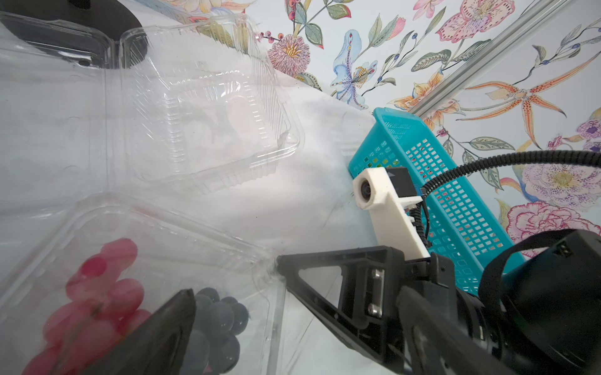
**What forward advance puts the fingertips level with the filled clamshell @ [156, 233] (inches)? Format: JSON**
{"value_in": 2.8}

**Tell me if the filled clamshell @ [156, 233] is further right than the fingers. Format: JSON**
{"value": false}

